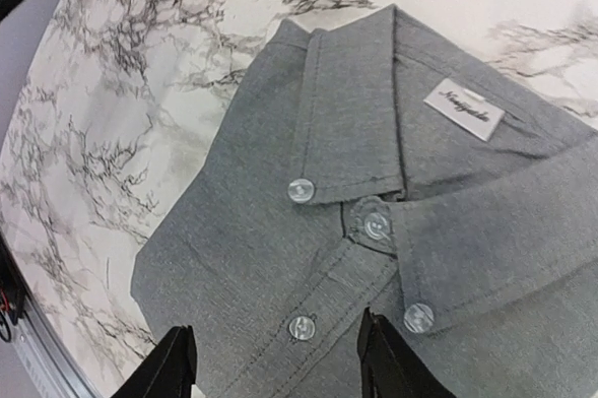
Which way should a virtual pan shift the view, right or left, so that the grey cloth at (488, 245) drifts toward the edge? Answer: left
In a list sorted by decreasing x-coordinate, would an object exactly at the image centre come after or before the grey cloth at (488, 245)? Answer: after
